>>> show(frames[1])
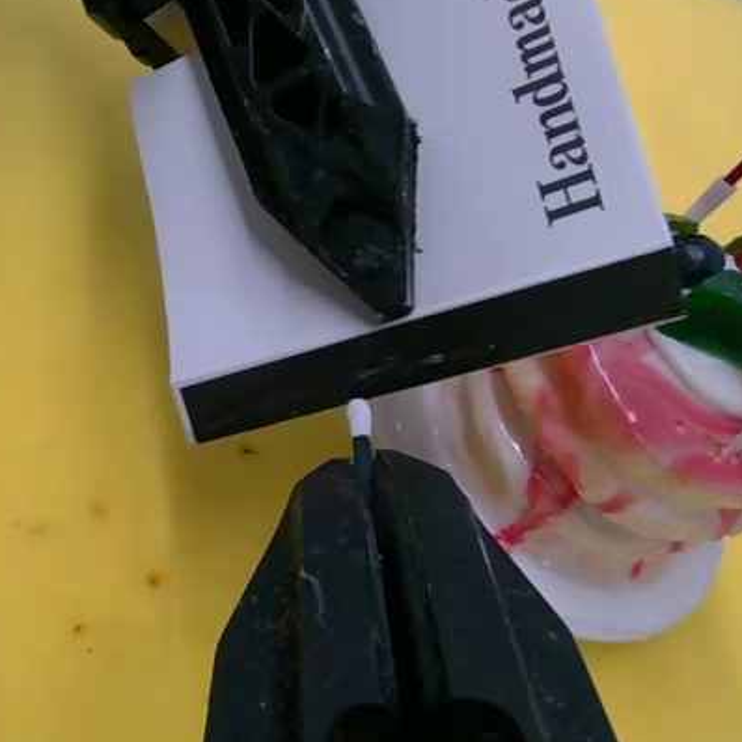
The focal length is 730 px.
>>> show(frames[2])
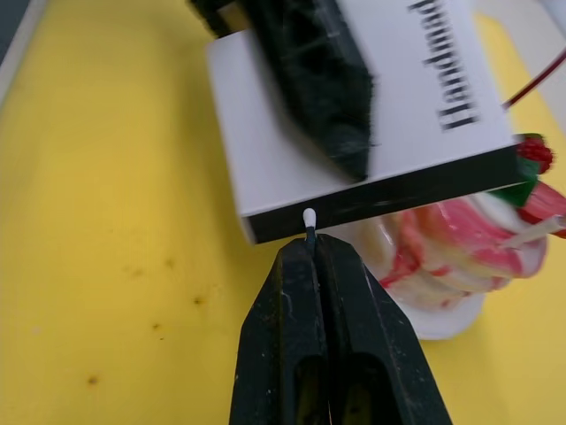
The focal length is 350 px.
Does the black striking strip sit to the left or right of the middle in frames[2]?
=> Right
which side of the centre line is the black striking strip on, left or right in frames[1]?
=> Right
